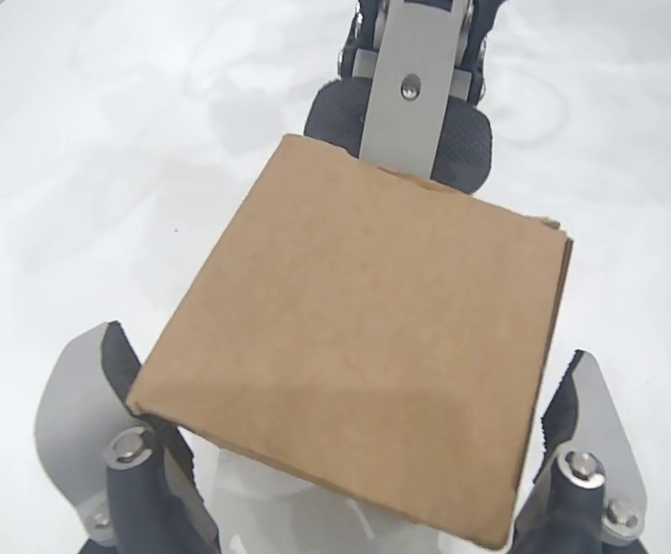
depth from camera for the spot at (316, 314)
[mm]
93mm

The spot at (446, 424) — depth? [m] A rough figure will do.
0.08m

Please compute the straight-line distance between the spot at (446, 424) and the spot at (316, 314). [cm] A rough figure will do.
4cm

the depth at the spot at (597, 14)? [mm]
317mm

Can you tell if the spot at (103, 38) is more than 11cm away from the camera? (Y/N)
Y

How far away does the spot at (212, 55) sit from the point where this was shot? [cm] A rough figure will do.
27cm

